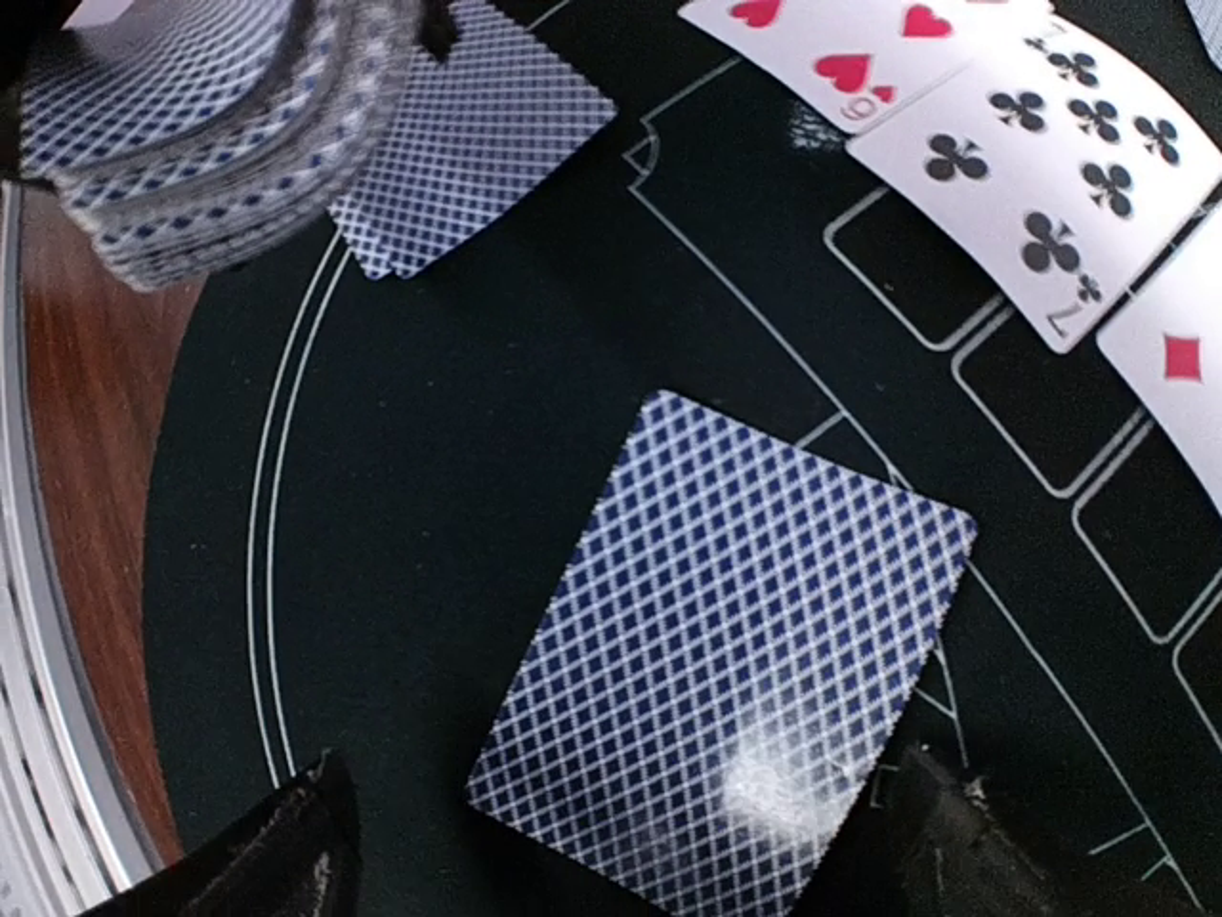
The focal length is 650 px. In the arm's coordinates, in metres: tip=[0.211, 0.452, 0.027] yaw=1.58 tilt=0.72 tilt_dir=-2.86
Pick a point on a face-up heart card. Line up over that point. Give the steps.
Face-up heart card: at (860, 58)
Spot straight below the gripper: (645, 786)
Error right in the picture ≈ 0.056 m
Error up in the picture ≈ 0.149 m
Picture right, in the arm's axes = (cos(yaw), sin(yaw)) = (cos(1.58), sin(1.58)) = (-0.009, 1.000)
Picture up, in the arm's axes = (-sin(yaw), cos(yaw)) = (-1.000, -0.009)
Move = error right × picture right + error up × picture up = 0.056 × (-0.009, 1.000) + 0.149 × (-1.000, -0.009) = (-0.150, 0.055) m
New position = tip + move = (0.211, 0.452) + (-0.150, 0.055) = (0.061, 0.507) m
Length of the move = √((-0.150)² + 0.055²) = 0.160 m
Lined up before moving (within 0.02 m)? 0.160 ≥ 0.02, so no
